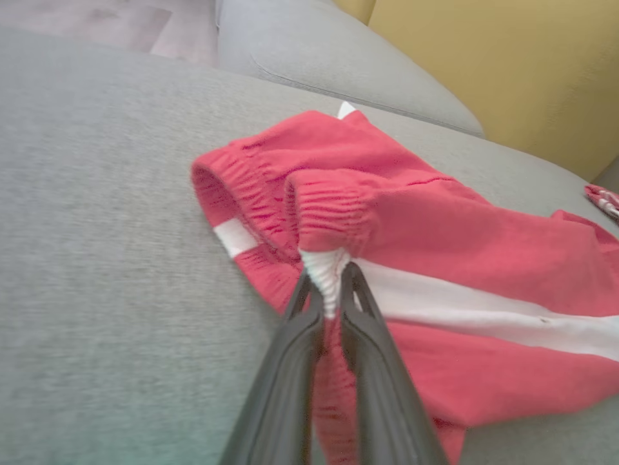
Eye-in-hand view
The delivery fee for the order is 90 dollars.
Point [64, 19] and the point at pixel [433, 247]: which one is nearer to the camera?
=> the point at pixel [433, 247]
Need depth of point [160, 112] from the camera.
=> 8.5 inches
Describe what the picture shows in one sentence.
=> A dark gripper reaches toward a crumpled red garment with white stripes lying on a grey upholstered surface, with something yellow behind it.
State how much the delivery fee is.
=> The delivery fee is 90 dollars.
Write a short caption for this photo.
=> Red and white garment on grey upholstery
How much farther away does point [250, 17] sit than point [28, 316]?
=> 25.4 inches
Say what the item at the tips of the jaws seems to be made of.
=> Soft knit fabric
